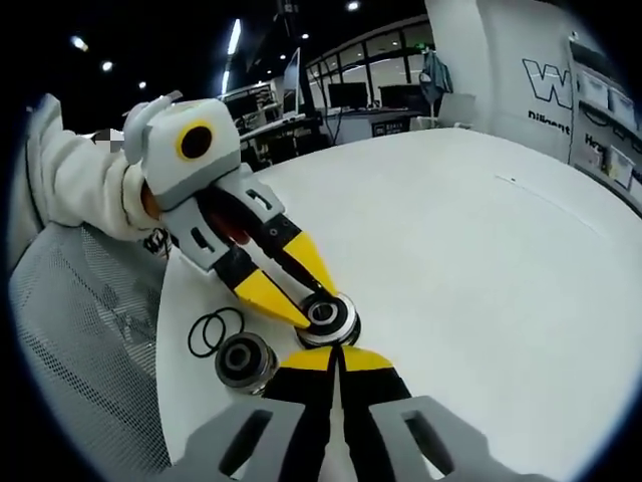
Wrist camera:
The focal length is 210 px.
**Question:** Say the depth of the spot at pixel (341, 415). Use centimeters.
**Answer:** 9.2cm

**Question:** So how far away from us is the spot at pixel (384, 237) in this picture? Use centimeters.
**Answer:** 21.2cm

**Question:** Distance from camera to the spot at pixel (457, 227): does it exceed 40cm? Answer yes or no.
**Answer:** no

**Question:** If I'm looking through this camera, how far away is the spot at pixel (376, 323)? Use centimeters.
**Answer:** 13.8cm

**Question:** What's the 3D distance the spot at pixel (384, 237) to the spot at pixel (333, 174)? Use centimeters.
**Answer:** 23.0cm

**Question:** How far does the spot at pixel (333, 174) lie from the point of view of this shot? Use centimeters.
**Answer:** 39.5cm

**Question:** Compute the norm of the vector from the spot at pixel (376, 323) to the spot at pixel (341, 415). Use centimeters.
**Answer:** 6.7cm

